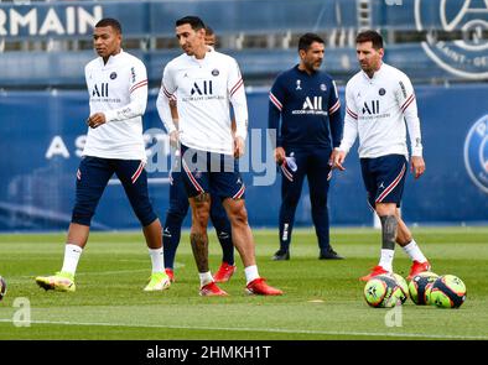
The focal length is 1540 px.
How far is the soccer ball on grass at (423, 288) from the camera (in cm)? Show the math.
Opposite edges: (423, 271), (423, 305)
Actual size ≈ 25.1 cm
Size in the image = 305 − 271 = 34 px
Depth = focal length × actual size ÷ size in the image = 1540 × 25.1 ÷ 34 = 1136.9 cm
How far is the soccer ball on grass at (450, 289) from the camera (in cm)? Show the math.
Opposite edges: (429, 291), (466, 291)
Actual size ≈ 27.1 cm
Size in the image = 466 − 429 = 37 px
Depth = focal length × actual size ÷ size in the image = 1540 × 27.1 ÷ 37 = 1127.9 cm
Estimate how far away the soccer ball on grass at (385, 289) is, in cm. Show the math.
Opposite edges: (363, 292), (405, 293)
Actual size ≈ 31.1 cm
Size in the image = √((405 − 363)² + (293 − 292)²) = 42 px
Depth = focal length × actual size ÷ size in the image = 1540 × 31.1 ÷ 42 = 1140.3 cm
